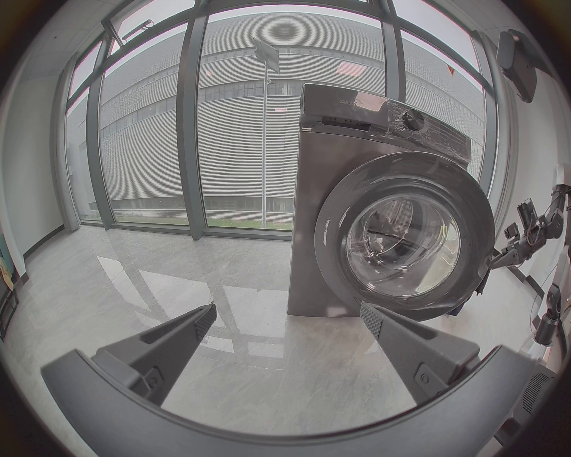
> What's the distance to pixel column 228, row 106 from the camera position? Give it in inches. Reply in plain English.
The range from the camera to pixel column 228, row 106 is 34.7 in.
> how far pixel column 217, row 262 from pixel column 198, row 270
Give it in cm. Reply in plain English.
The segment joining pixel column 217, row 262 and pixel column 198, row 270 has a length of 13.5 cm.
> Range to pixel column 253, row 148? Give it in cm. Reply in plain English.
The depth of pixel column 253, row 148 is 101.9 cm.
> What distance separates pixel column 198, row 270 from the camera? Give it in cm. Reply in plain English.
In camera coordinates, pixel column 198, row 270 has a depth of 87.7 cm.
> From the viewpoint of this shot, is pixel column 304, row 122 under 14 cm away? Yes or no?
No
